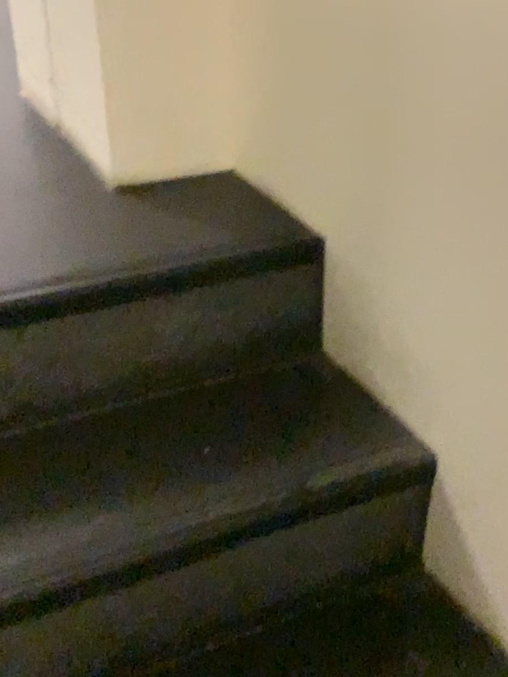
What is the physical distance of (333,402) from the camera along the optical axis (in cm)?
114

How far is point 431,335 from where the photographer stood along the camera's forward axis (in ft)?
3.23

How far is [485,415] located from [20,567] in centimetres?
49

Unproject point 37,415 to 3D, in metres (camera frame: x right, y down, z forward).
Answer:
(-0.26, 0.09, 1.11)

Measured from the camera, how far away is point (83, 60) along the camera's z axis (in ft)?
4.47

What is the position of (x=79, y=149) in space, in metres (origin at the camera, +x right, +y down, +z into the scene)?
(-0.28, -0.30, 1.46)

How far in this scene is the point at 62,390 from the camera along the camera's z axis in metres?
1.12

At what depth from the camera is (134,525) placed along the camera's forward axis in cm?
95

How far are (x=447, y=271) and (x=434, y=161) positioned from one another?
0.37ft

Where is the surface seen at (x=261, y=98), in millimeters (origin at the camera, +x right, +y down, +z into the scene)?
(11, -323, 1224)

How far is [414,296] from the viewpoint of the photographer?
3.32 feet

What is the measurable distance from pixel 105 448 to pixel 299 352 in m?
0.30

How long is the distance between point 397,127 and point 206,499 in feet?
1.48

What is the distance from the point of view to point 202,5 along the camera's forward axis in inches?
49.1

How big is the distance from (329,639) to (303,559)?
101mm

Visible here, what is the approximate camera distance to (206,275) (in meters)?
1.13

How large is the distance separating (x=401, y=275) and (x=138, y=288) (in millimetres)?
314

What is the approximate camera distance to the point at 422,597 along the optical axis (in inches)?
42.5
